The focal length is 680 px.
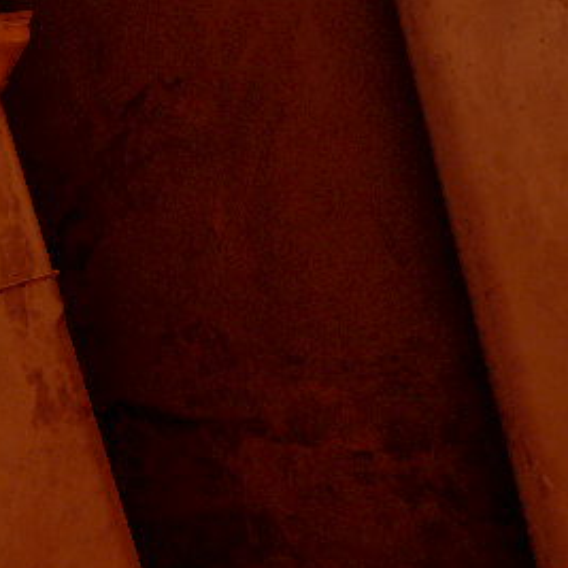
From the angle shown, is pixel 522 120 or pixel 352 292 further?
pixel 352 292

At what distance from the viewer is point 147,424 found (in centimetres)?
407

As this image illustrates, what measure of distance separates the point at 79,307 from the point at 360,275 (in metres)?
1.92

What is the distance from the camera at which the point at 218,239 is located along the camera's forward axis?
344cm

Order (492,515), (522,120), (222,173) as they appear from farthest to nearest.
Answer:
(222,173), (492,515), (522,120)

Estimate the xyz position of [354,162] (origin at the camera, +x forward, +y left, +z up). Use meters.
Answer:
(2.96, -0.29, 0.53)

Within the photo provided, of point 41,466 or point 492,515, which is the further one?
point 492,515

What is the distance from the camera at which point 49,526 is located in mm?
2512

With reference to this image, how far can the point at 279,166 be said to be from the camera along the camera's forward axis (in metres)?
3.15

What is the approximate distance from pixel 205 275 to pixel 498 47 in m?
1.86

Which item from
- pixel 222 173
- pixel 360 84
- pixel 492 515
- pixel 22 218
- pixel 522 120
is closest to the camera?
pixel 522 120

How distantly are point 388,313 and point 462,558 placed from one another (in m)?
1.17

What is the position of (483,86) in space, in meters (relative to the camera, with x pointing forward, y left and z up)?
(2.28, -0.64, 0.65)

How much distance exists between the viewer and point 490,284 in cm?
245

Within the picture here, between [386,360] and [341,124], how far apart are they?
1.07 m

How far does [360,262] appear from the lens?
307 centimetres

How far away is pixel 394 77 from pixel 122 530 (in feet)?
6.94

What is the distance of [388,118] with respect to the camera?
111 inches

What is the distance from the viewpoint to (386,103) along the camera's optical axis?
2819 millimetres

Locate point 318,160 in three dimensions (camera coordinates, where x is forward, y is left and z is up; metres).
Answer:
(3.04, -0.14, 0.55)

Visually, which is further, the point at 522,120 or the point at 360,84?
the point at 360,84

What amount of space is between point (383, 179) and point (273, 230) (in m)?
0.62

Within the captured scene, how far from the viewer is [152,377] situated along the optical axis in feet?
13.0
